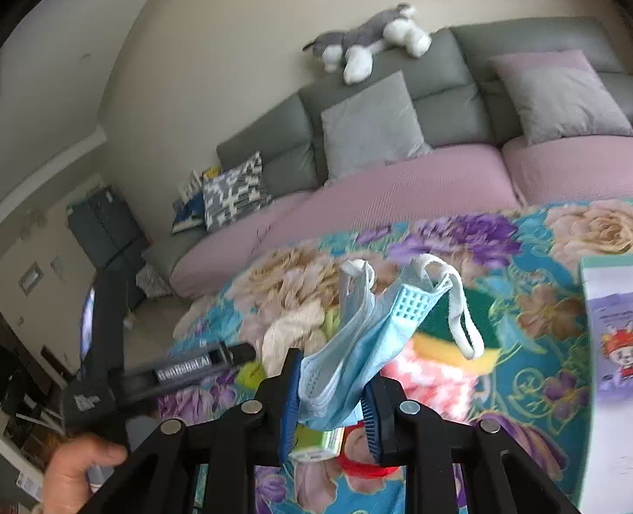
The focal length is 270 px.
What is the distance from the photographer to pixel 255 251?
851mm

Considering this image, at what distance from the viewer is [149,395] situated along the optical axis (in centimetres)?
12.0

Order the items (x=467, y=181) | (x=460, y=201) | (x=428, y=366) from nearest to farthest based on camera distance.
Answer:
(x=428, y=366) → (x=460, y=201) → (x=467, y=181)

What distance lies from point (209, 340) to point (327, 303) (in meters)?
0.231

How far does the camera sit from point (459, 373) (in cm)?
15.0

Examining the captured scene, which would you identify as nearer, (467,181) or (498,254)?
(498,254)

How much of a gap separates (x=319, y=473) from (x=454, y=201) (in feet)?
1.588

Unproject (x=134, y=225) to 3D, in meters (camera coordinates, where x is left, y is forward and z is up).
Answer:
(2.719, 3.355, 0.543)

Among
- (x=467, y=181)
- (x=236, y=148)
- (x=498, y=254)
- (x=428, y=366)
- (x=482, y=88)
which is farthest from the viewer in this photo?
(x=236, y=148)

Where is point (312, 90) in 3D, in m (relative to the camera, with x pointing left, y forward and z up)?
(0.024, 1.134, 0.817)

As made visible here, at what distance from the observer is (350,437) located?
189mm

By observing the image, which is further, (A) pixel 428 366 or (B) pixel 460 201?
(B) pixel 460 201

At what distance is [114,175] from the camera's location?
291.8cm

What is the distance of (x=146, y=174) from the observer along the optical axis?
8.245 feet

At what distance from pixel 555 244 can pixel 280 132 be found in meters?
1.342

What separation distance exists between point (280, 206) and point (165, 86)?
5.803 feet

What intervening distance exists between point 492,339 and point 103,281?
269 millimetres

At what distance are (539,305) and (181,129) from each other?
96.23 inches

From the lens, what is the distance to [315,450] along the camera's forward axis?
16.8 centimetres

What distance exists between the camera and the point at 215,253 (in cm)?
106.5

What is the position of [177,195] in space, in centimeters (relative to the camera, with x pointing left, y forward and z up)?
(139.9, 241.7, 65.0)

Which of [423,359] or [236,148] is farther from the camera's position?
[236,148]

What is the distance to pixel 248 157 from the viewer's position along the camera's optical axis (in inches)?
58.65
